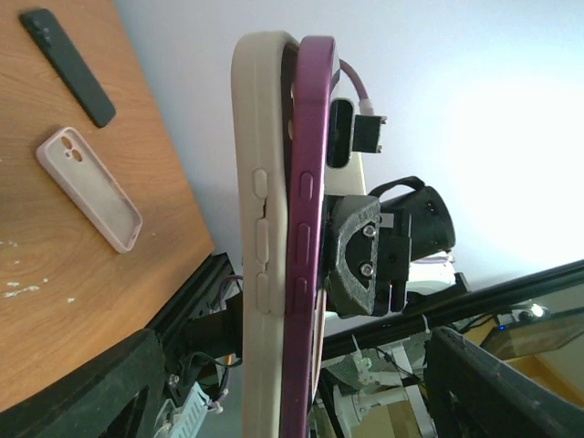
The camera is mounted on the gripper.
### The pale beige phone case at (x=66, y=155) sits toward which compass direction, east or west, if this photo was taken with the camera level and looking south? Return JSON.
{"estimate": "east"}

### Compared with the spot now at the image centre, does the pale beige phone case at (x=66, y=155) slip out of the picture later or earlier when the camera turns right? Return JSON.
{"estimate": "earlier"}

